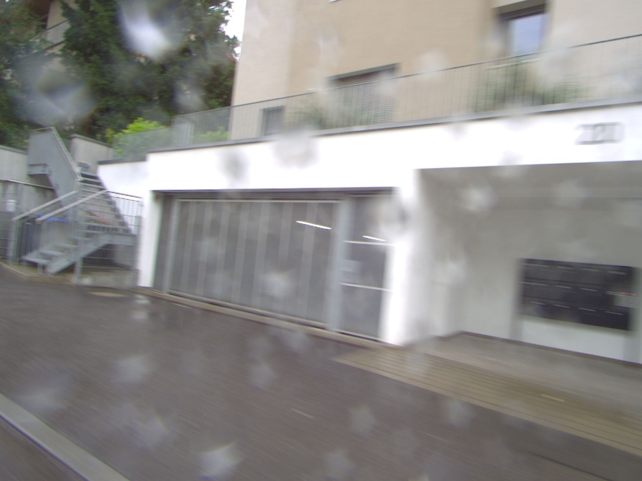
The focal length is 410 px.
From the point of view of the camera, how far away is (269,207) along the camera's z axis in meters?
8.13

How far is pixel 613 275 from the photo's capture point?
6320 millimetres

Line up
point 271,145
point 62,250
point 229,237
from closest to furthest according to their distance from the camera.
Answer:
point 271,145, point 229,237, point 62,250

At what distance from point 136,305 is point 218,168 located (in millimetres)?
3945

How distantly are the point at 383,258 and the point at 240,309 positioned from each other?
3462mm

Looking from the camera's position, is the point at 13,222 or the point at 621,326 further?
the point at 13,222

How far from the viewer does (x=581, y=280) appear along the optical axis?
6598mm

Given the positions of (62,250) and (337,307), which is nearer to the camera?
(337,307)

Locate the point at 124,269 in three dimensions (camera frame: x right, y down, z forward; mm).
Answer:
(-5259, 768, 11407)

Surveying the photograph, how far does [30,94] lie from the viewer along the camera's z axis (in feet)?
50.9

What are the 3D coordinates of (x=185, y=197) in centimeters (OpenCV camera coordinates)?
(-313, -97, 984)

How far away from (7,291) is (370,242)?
20.7 ft

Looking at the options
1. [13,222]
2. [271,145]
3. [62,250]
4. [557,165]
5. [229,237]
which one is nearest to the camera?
[557,165]

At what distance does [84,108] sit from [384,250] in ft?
48.2

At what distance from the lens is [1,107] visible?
14.4 m

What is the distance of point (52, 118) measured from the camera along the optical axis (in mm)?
15908

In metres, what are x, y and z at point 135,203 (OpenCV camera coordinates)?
(-4.99, -0.97, 11.51)

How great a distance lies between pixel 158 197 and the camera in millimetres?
10254

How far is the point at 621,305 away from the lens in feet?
20.4

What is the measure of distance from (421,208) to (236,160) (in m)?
4.07

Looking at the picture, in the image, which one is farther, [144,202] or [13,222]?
[13,222]

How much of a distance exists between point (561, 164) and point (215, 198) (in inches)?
271

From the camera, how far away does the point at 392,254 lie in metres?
6.23
